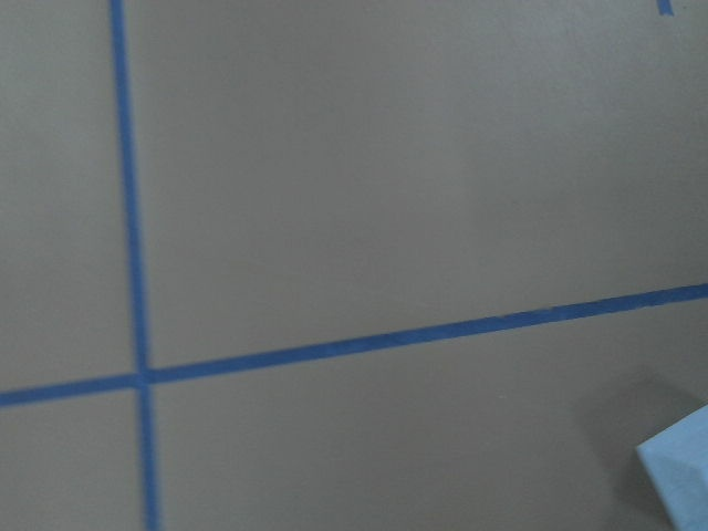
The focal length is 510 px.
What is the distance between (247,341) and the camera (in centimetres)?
28.9

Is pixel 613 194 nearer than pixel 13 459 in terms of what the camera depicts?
No

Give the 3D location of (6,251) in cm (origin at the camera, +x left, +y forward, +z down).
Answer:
(19.1, 28.2, -0.9)

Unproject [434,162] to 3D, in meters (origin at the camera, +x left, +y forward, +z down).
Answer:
(-0.047, 0.307, -0.063)

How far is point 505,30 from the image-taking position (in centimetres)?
31.8

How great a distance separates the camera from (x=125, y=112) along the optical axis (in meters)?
0.294

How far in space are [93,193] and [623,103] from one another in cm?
32.2

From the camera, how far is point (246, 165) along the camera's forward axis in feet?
0.975

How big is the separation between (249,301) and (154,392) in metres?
0.071

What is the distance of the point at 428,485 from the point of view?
0.290 metres

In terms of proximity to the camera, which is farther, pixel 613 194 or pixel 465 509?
pixel 613 194

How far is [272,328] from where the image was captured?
0.291 meters

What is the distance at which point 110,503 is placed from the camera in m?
0.275

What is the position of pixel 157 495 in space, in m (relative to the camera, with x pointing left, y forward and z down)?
(0.106, 0.278, 0.123)

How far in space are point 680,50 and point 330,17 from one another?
0.225 meters

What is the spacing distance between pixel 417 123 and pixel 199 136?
128 millimetres

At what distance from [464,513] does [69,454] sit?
0.219m

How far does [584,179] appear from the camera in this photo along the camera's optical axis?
314mm

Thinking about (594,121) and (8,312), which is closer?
(8,312)

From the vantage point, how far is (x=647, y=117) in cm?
32.1

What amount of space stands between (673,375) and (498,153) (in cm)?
17.0
